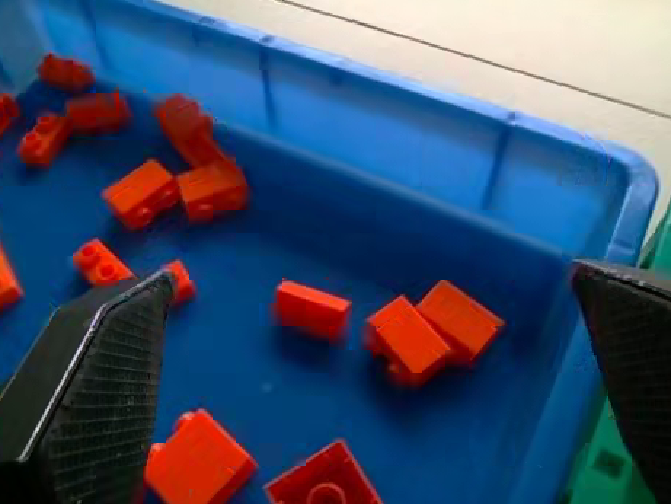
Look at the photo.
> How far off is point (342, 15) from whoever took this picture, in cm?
34.1 cm
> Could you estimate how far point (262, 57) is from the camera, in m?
0.259 m
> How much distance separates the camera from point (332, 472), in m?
0.188 m
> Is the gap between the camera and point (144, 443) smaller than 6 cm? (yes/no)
No
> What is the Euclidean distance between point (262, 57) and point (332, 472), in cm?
17.8 cm
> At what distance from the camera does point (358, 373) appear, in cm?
22.4 cm
